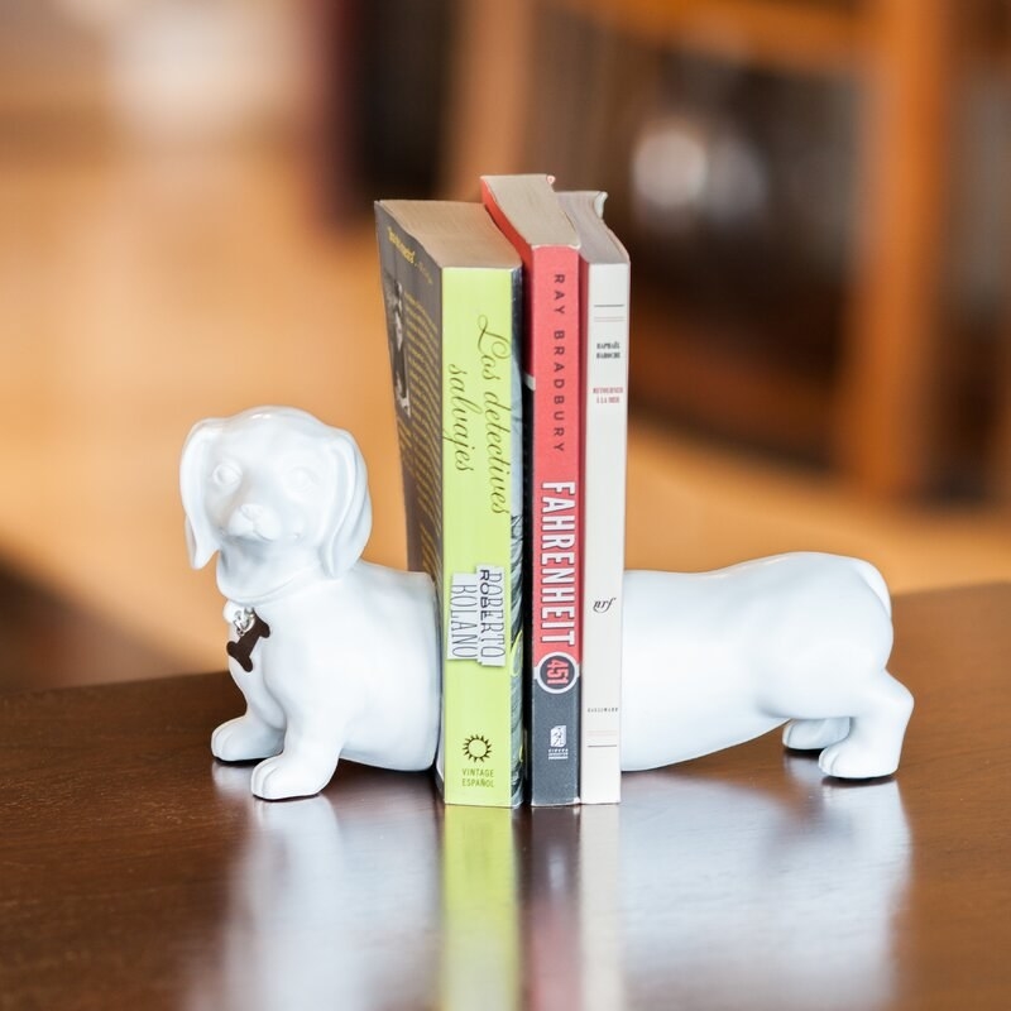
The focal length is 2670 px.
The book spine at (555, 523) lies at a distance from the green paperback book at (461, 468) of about 0.04 metres.
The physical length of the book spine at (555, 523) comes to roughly 0.21 metres.
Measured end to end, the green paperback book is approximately 0.23 metres.
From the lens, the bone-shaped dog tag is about 1.03 metres away.
